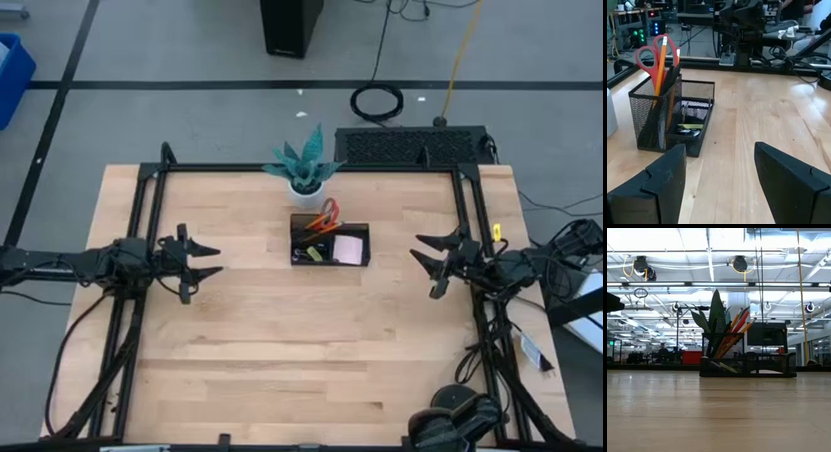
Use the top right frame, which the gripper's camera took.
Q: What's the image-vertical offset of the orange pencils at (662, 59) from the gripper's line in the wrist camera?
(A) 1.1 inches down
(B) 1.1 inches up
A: B
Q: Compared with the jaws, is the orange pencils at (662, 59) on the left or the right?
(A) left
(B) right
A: A
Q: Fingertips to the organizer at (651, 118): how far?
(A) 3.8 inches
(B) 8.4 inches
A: B
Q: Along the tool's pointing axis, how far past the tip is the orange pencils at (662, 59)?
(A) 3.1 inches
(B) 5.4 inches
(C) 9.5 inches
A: C
